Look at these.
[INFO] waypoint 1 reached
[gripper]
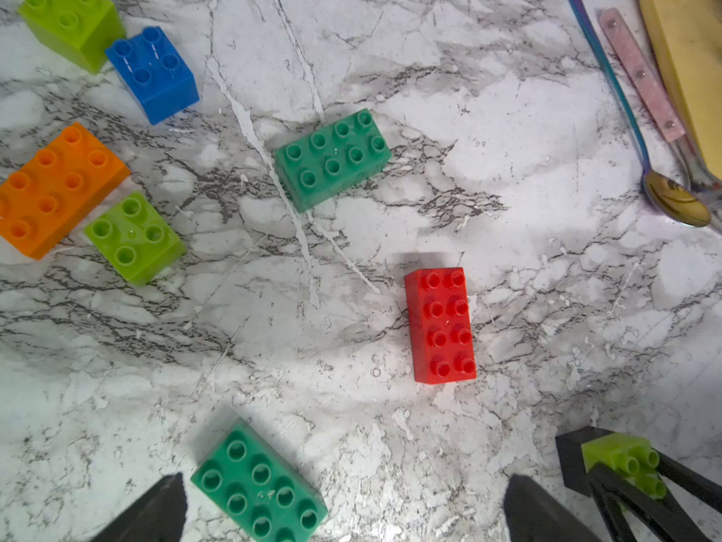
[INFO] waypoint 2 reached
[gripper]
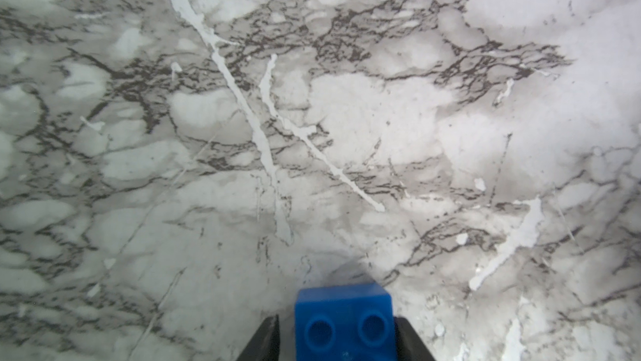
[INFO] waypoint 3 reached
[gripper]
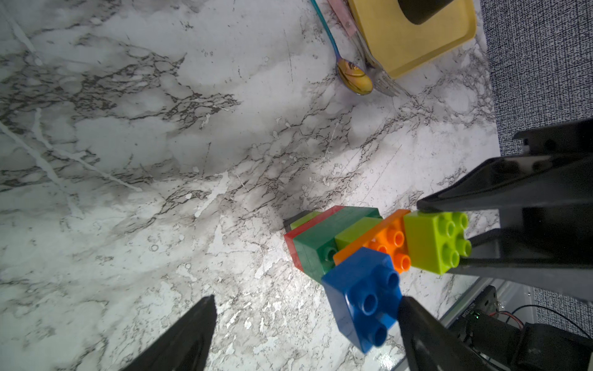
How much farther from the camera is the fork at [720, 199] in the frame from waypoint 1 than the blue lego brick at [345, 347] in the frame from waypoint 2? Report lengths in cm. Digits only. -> 20.6
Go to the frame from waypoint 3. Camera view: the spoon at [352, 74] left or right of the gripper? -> right
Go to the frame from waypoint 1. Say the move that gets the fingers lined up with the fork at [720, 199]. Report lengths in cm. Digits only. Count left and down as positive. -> (-31.6, -2.9)
